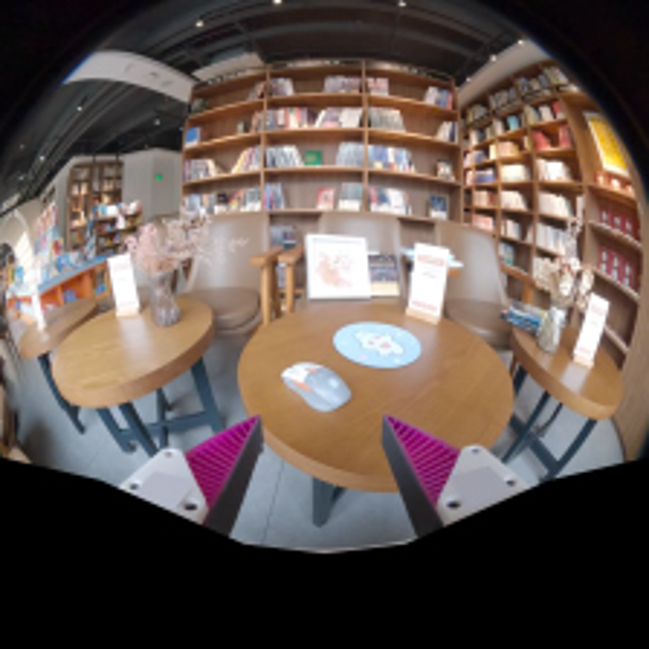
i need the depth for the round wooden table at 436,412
368 millimeters

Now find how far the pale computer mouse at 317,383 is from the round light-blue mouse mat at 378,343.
228 millimeters

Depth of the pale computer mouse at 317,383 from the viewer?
392 millimeters

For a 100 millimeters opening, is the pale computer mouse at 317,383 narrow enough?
yes

